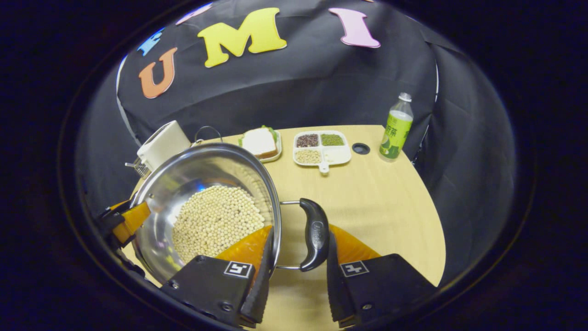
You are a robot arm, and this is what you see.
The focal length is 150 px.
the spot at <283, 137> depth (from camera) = 20.1 inches
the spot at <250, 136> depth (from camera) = 18.1 inches
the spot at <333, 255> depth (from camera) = 3.2 inches
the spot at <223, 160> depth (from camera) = 8.1 inches
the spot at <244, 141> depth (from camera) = 17.5 inches
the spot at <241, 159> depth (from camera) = 7.3 inches
